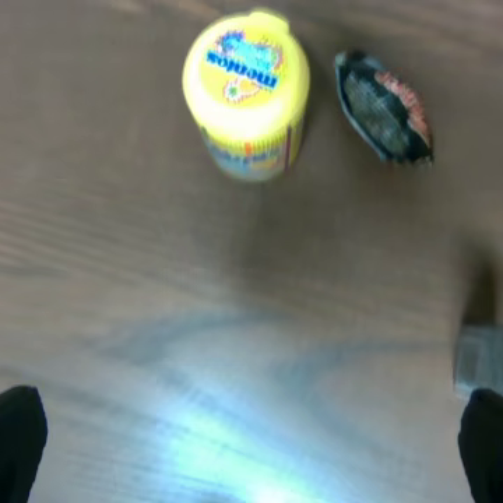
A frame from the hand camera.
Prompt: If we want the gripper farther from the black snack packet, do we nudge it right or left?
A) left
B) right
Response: A

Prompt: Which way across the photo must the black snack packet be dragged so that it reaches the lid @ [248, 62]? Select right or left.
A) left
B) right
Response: A

